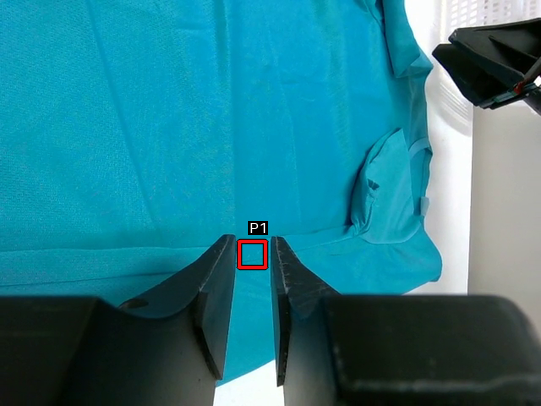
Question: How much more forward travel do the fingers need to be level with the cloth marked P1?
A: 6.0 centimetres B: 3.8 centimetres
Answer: B

